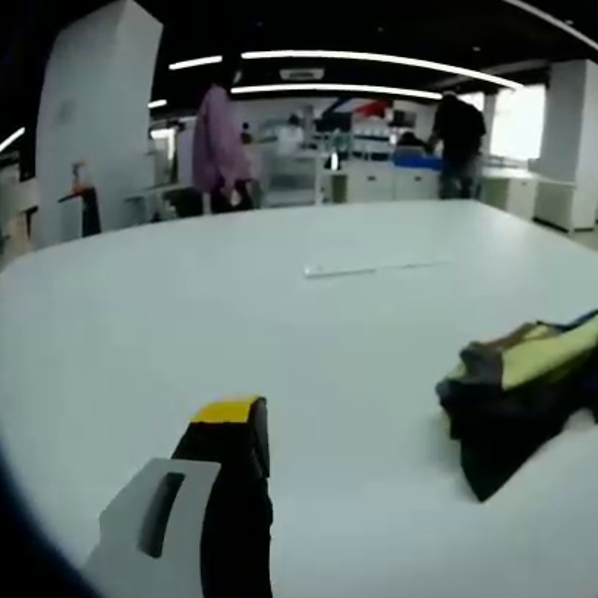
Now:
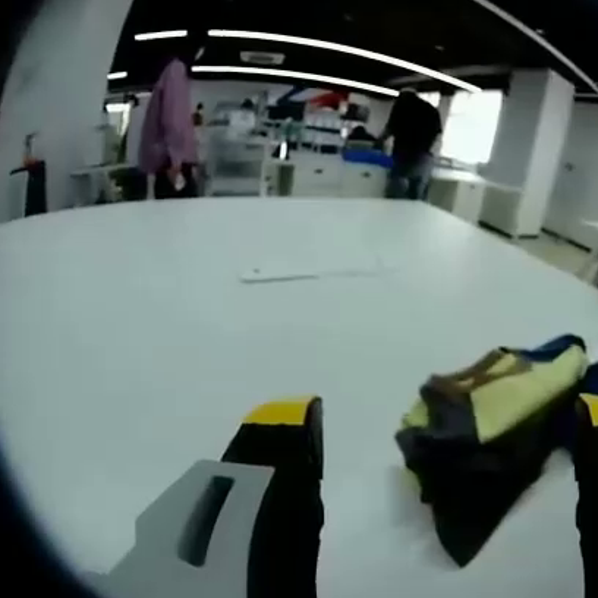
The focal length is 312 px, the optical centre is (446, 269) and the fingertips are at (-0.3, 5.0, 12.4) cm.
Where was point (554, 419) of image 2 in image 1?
[576, 380]
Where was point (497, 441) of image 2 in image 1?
[518, 389]
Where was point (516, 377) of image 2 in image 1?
[542, 341]
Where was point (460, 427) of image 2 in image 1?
[487, 377]
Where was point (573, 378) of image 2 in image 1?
[594, 342]
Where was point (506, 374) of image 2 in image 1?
[534, 339]
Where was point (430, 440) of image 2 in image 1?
[458, 384]
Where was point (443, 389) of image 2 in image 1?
[480, 352]
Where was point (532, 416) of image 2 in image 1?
[553, 372]
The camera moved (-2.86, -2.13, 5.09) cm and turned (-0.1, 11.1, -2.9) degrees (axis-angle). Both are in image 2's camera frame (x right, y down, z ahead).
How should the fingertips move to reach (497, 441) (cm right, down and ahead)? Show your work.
In image 1: (518, 389)
Lens distortion: too large to triangulate
Depth ≈ 19.6 cm
Right of the camera ≈ 3.7 cm
Down from the camera ≈ 12.3 cm
Offset = (right, down, depth) − fingertips = (3.7, 12.3, 19.6) − (-0.3, 5.0, 12.4) = (4.0, 7.3, 7.2) cm
Is that point where the fingertips would close? no
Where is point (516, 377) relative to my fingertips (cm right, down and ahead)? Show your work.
In image 1: (542, 341)
Lens distortion: small
With the camera's turn undone = (542, 341) rotated by (0.1, -11.1, 2.9) degrees = (475, 341)
Shift in x = 475 − 516 = -41 px
Pixels from centre = 475 − 446 = 29 px
Depth = (focal length × move right − pixels from centre × move ahead) / shift = (312 × (-2.86) − 29 × 5.09) / (-41) = (-892.32 − 147.61) / (-41) = -1039.93 / (-41) = 25.4 cm
Right of the camera ≈ 6.1 cm
Down from the camera ≈ 9.3 cm
Offset = (right, down, depth) − fingertips = (6.1, 9.3, 25.4) − (-0.3, 5.0, 12.4) = (6.4, 4.3, 13.0) cm
Is that point where the fingertips would close? no
